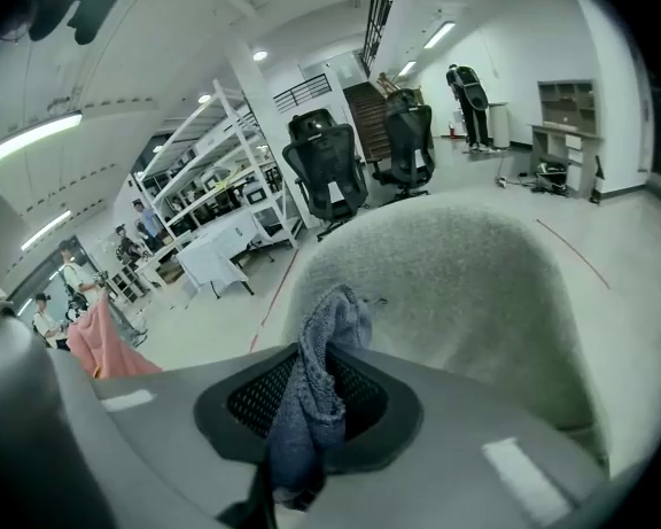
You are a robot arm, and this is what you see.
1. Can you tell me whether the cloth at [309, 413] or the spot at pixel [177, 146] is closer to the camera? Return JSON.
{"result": "cloth at [309, 413]"}
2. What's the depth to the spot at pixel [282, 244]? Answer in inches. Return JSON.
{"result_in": 86.9}
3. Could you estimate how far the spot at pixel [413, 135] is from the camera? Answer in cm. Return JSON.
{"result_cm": 121.5}
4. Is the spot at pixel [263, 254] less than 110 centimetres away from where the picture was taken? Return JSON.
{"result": false}
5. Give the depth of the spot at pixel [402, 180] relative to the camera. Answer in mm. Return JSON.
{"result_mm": 1440}
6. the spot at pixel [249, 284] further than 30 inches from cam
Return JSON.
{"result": true}
